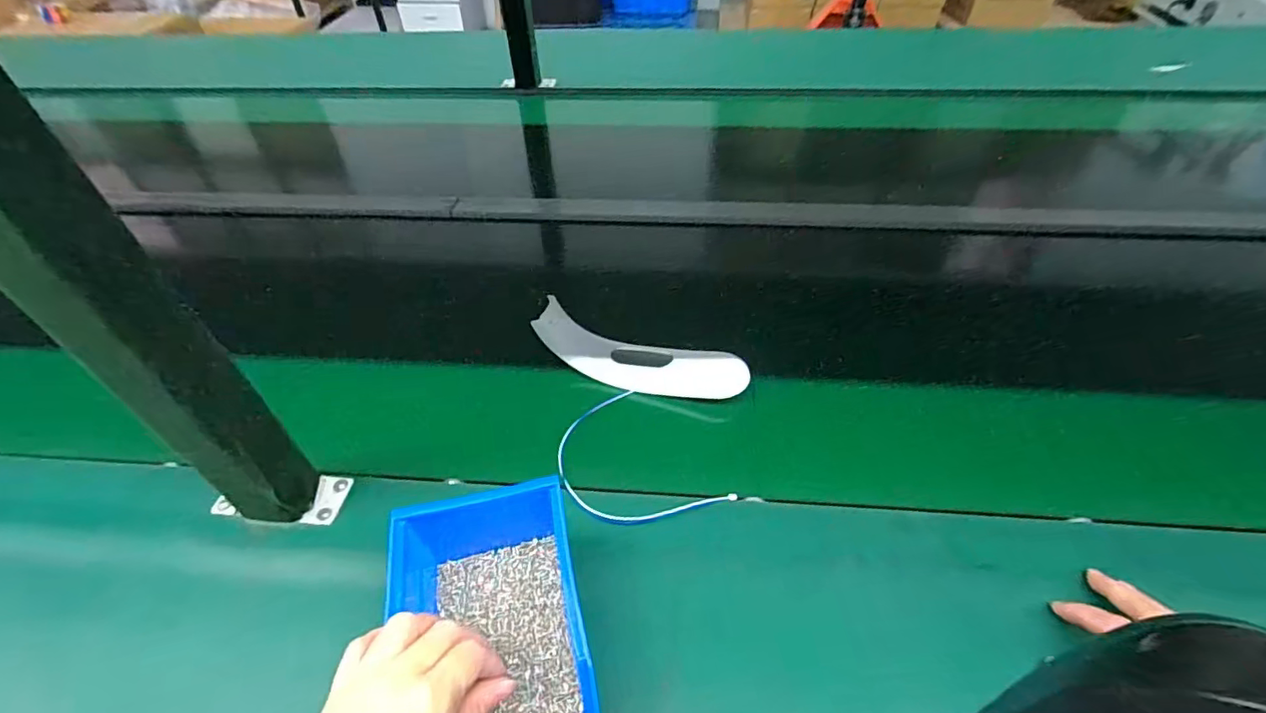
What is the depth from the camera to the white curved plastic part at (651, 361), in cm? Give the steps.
Edges: (531, 321), (744, 391)
Physical size parallel to the image plane ≈ 20.9 cm
Size in the image = √((744 - 531)² + (391 - 321)²) = 224 px
Focal length ≈ 550 px
Depth = focal length · physical size / size in the image = 550 · 20.9 / 224 = 51.3 cm
